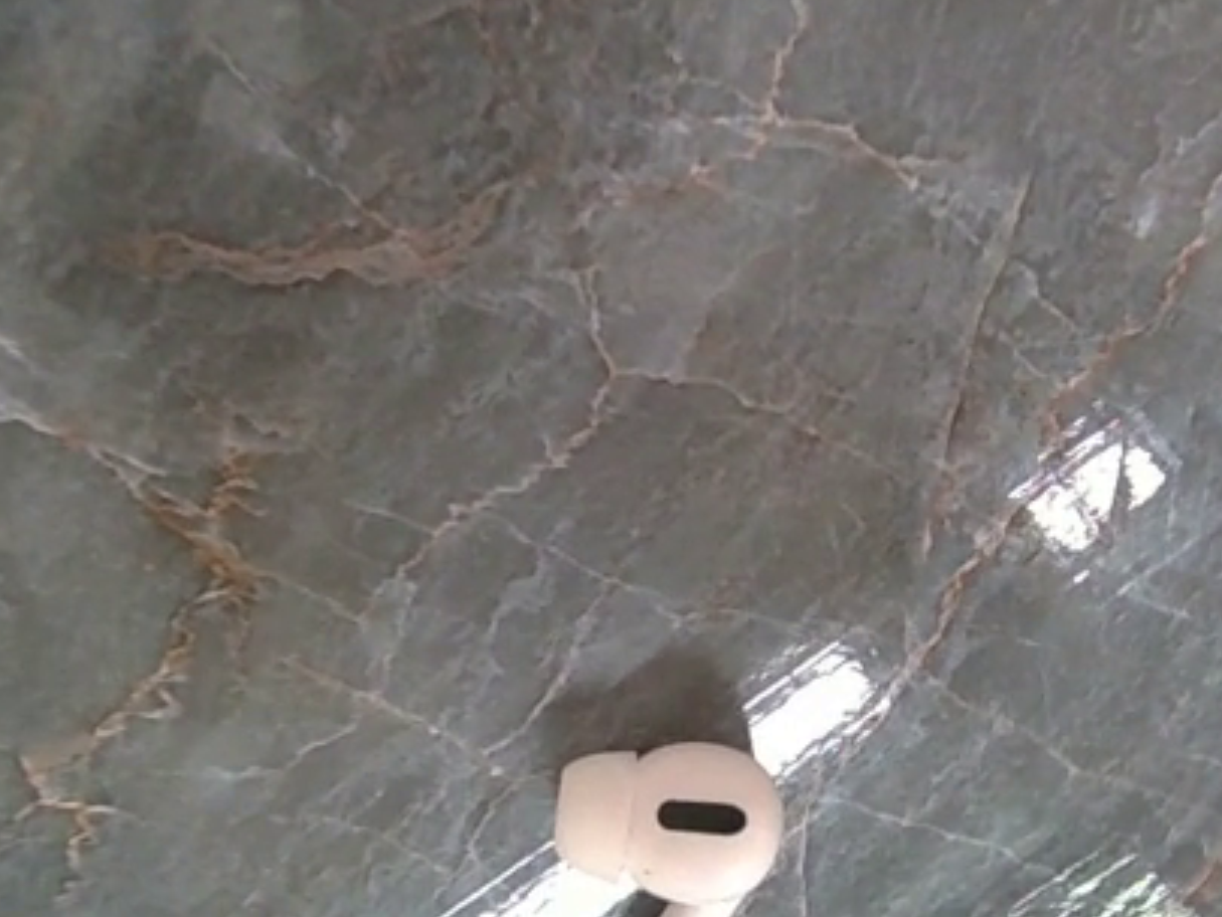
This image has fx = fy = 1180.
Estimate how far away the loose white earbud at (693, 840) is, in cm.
11.5
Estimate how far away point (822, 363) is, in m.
0.108
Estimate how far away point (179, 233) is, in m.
0.097
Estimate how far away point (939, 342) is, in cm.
10.9
